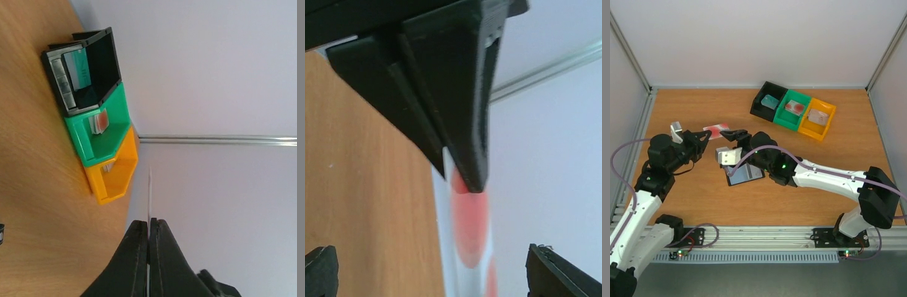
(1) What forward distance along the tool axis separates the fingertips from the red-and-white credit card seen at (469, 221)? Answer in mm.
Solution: 31
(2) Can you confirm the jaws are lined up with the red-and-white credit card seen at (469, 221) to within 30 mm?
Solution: Yes.
